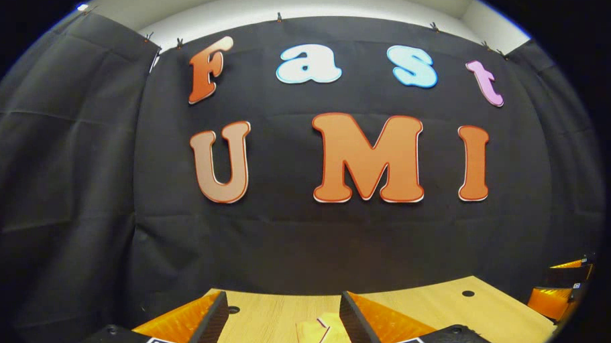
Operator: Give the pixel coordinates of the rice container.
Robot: not in the image
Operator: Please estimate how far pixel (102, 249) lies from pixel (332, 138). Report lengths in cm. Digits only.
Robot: 94.7
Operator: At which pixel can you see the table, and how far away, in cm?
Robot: (257, 339), 37.7 cm
